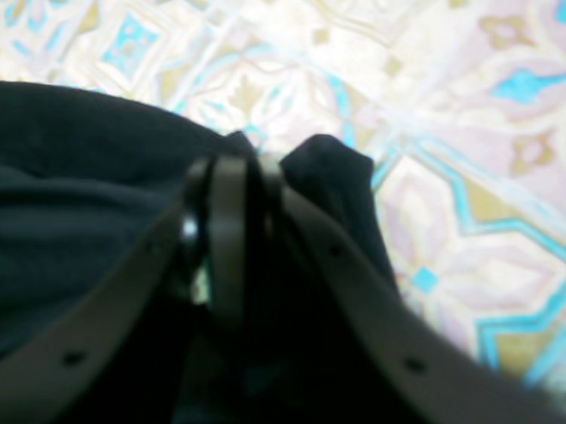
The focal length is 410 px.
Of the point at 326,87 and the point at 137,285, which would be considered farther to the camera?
the point at 326,87

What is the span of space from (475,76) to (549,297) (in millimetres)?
81

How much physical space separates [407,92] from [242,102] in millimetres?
68

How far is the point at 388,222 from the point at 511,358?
0.059m

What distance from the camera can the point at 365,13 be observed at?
0.173 meters

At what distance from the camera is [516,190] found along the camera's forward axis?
15.0 cm

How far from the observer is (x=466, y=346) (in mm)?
148

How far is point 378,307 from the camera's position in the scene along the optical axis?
7.5 centimetres

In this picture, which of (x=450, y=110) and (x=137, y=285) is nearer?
(x=137, y=285)

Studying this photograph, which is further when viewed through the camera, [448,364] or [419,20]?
[419,20]

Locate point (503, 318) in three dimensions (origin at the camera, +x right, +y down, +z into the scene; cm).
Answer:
(7.3, 3.6, 14.6)

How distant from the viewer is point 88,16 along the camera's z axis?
0.212 m

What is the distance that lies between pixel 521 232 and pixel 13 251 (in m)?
0.198

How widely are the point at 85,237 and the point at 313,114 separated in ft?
0.350

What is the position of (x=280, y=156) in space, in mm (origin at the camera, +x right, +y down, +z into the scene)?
(-1, -23, 172)

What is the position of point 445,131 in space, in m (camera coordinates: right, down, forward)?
(0.059, -0.030, 0.159)

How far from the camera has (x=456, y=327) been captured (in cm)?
14.9

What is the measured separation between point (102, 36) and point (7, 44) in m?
0.070

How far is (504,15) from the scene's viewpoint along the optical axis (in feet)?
0.523

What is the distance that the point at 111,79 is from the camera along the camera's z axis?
0.663 ft

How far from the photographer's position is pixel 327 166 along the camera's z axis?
14.3cm
